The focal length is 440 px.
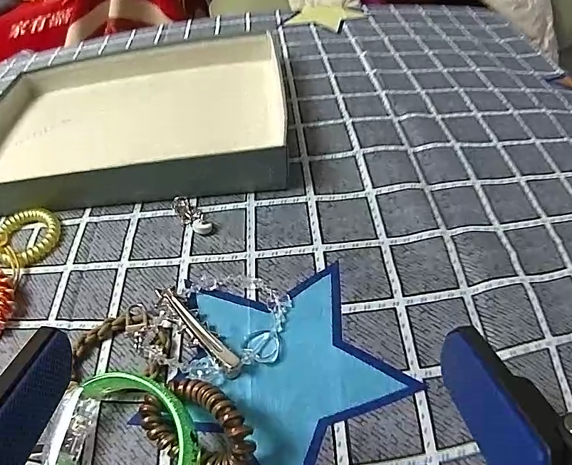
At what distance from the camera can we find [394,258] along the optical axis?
248mm

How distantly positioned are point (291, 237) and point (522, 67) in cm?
35.2

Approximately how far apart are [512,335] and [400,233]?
92 millimetres

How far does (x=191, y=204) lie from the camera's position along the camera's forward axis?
289 millimetres

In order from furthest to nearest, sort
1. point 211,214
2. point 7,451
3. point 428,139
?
point 428,139, point 211,214, point 7,451

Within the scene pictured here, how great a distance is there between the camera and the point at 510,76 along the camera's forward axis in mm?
395

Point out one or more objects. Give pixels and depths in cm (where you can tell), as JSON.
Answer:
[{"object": "braided brown cord", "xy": [103, 333]}, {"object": "silver metal hair clip", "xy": [196, 326], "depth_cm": 21.3}, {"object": "translucent green plastic bangle", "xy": [125, 447]}, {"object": "brown coiled hair tie", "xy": [210, 426]}, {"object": "light blue paper star", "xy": [324, 362], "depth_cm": 20.7}, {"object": "grey checked tablecloth", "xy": [481, 161], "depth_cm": 30.3}]

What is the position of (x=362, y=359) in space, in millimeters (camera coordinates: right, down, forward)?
(38, 62, 206)

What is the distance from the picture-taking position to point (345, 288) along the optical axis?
0.236 m

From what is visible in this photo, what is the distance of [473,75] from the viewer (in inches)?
15.62

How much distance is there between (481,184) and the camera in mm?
286

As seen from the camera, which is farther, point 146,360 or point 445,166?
point 445,166

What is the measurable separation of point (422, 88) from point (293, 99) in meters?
0.123

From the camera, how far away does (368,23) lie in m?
0.497

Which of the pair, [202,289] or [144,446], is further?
[202,289]

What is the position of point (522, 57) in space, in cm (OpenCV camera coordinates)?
(28.1, -19.9, 43.0)

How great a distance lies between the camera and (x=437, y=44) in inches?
17.69

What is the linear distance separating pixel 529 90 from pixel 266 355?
366mm
